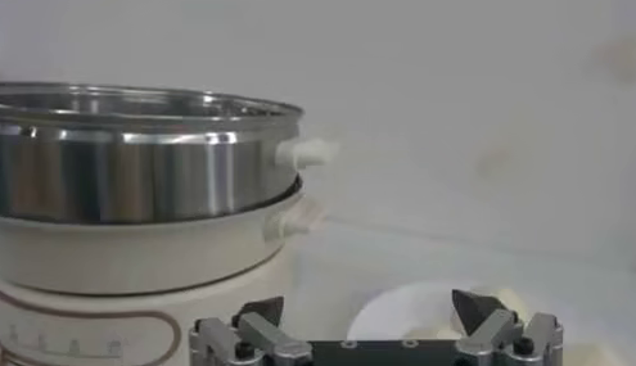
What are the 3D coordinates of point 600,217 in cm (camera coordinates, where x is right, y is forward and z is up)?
(45.3, 64.0, -5.5)

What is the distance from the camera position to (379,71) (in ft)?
2.264

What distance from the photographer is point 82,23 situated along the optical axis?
0.838 m

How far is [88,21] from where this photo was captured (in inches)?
32.85

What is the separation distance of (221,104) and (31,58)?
582mm

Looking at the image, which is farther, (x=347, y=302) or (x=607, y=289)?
(x=607, y=289)

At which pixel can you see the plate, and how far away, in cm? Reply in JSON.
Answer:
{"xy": [398, 308], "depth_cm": 46.7}

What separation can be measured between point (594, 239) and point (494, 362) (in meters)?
0.635

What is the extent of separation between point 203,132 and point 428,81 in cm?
46.2

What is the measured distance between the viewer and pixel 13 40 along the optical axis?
88.1 cm

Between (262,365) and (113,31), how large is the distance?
0.839m

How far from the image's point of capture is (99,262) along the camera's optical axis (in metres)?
0.301

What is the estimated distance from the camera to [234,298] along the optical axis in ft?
1.186

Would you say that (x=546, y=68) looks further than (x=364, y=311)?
Yes

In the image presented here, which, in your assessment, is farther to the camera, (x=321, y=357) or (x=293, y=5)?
(x=293, y=5)

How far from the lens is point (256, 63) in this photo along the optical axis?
0.764 metres

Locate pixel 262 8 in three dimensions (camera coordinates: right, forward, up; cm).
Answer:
(-9.2, 74.5, 29.7)

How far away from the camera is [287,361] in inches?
5.66
